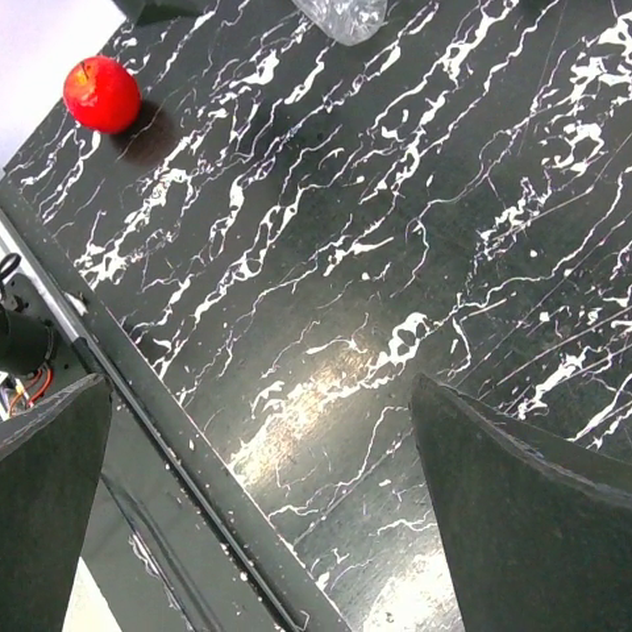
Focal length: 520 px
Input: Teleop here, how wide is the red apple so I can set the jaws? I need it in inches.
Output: 2.9 in
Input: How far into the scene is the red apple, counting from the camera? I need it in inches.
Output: 21.0 in
